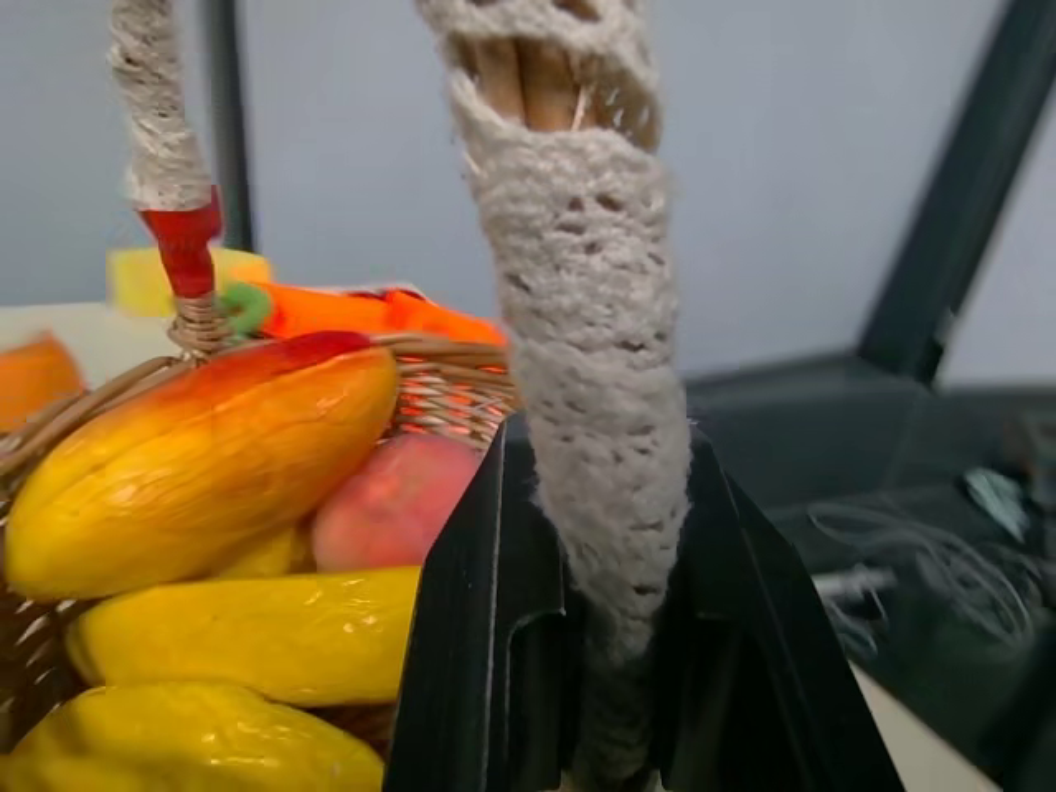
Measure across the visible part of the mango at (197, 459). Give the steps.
Real size ≈ 5.4 cm
Opposite edges: (159, 386), (245, 549)
Size in pixels = sqrt((245 - 159)^2 + (549 - 386)^2) = 184 px
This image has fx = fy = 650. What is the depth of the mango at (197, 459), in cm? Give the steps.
Distance = focal length * real size / size in pixels = 650 * 5.4 / 184 = 19.1 cm
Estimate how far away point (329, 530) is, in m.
0.202
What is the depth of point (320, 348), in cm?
21.5
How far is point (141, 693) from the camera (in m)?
0.152
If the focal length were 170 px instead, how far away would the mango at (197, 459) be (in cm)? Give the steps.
Distance = focal length * real size / size in pixels = 170 * 5.4 / 184 = 5.0 cm
